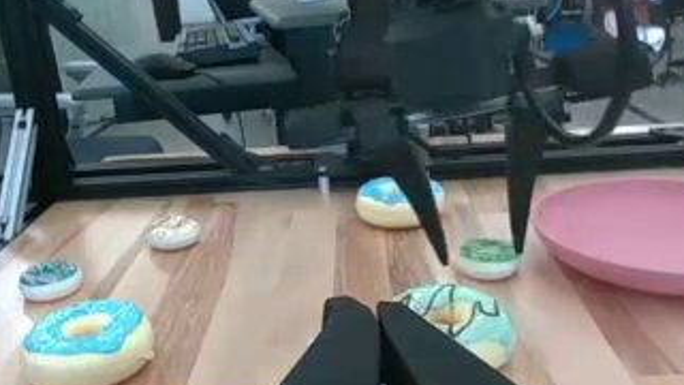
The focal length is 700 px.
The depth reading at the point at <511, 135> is 35.7 cm.
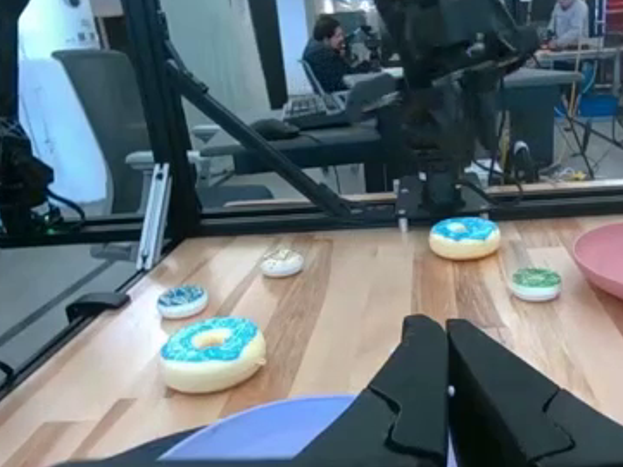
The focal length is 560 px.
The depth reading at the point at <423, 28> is 46.8 cm.
